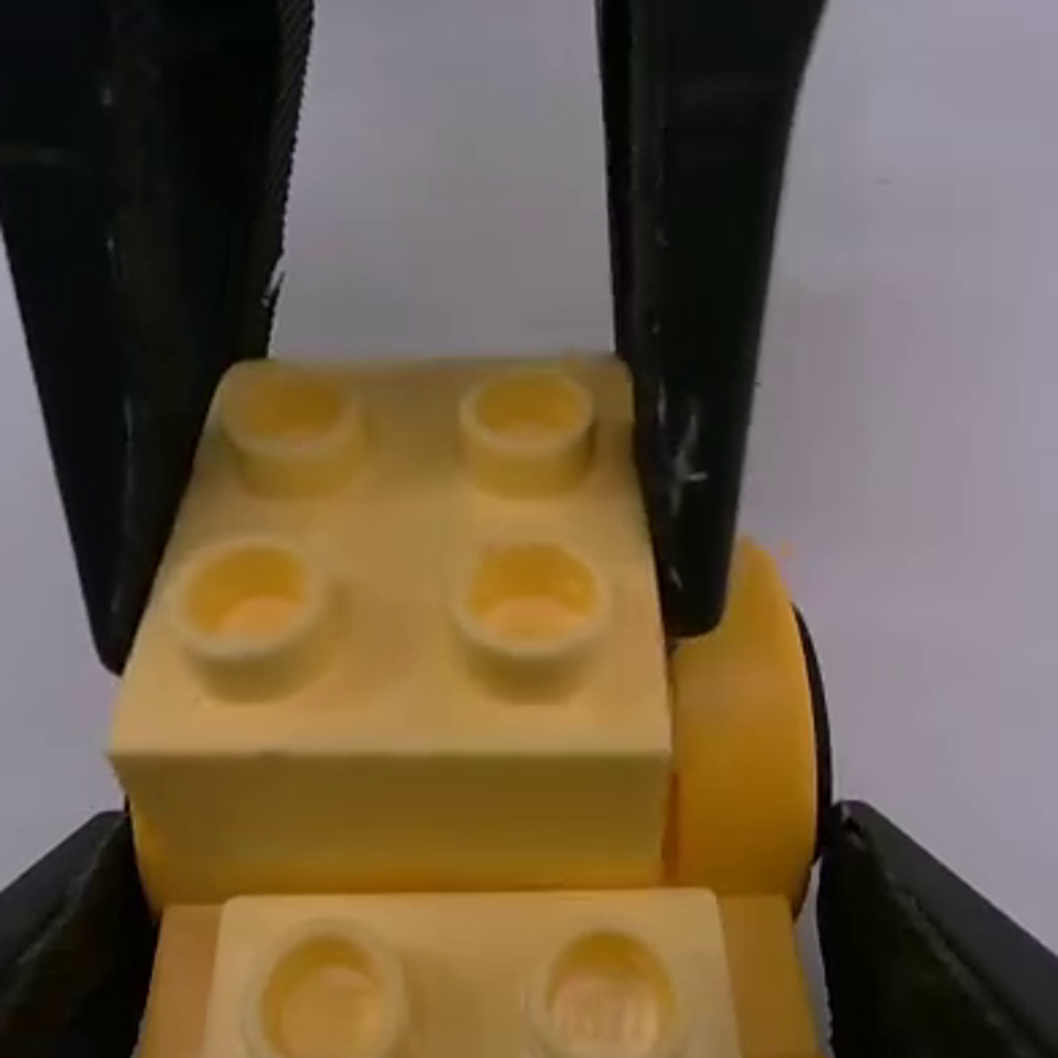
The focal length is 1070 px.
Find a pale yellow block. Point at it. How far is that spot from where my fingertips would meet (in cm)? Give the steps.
Where the fingertips would meet: pixel (488, 872), depth ≈ 9.5 cm
Pale yellow block: pixel (571, 999), depth ≈ 6.4 cm
Forward = object depth - fingertip depth = 6.4 - 9.5 = -3.1 cm
Right of the fingertips ≈ 0.5 cm
Down from the fingertips ≈ -0.4 cm
Total distance = sqrt(forward^2 + right^2 + down^2) = sqrt((-3.1)^2 + 0.5^2 + (-0.4)^2) = 3.2 cm
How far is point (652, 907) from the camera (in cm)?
6.7
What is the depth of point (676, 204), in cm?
6.3
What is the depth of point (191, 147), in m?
0.089
